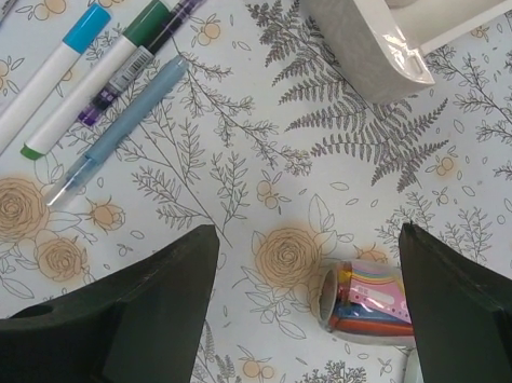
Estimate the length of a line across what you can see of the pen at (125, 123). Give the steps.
Actual size ~ 12.1 cm
Edge pixels: (50, 206), (185, 59)
Apparent size = sqrt((185 - 50)**2 + (206 - 59)**2) = 200 px
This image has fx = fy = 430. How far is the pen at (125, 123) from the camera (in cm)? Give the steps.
Distance = focal length * actual size / apparent size = 430 * 12.1 / 200 = 26.0 cm
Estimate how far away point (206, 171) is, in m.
0.270
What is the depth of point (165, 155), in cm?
26.7
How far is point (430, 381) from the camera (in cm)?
11.4
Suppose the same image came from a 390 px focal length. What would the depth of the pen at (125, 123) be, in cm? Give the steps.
Distance = focal length * actual size / apparent size = 390 * 12.1 / 200 = 23.6 cm
